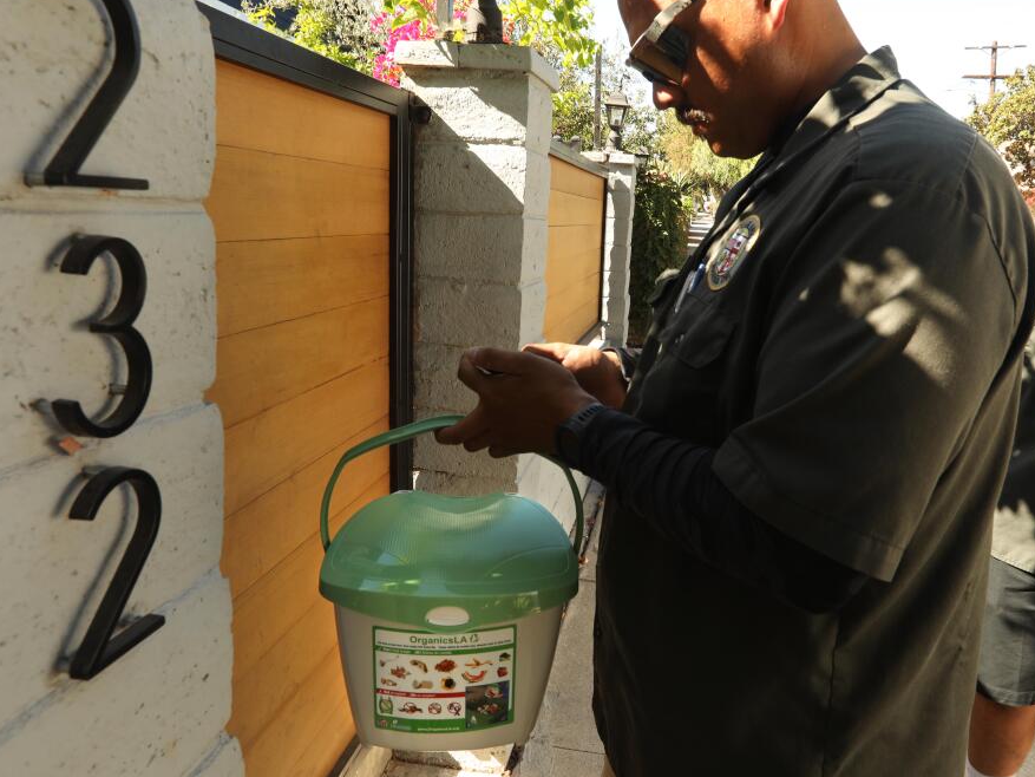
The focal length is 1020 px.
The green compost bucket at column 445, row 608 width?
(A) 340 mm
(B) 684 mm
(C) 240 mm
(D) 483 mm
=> (C) 240 mm
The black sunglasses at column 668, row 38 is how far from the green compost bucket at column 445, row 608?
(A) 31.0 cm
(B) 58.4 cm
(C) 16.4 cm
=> (B) 58.4 cm
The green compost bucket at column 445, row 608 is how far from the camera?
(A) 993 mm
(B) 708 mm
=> (A) 993 mm
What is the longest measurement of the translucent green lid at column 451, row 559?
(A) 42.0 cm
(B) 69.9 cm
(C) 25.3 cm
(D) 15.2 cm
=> (C) 25.3 cm
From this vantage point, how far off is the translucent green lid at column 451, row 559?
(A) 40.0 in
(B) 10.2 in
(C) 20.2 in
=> (A) 40.0 in
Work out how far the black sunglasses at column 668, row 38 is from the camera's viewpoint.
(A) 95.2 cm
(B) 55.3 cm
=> (A) 95.2 cm
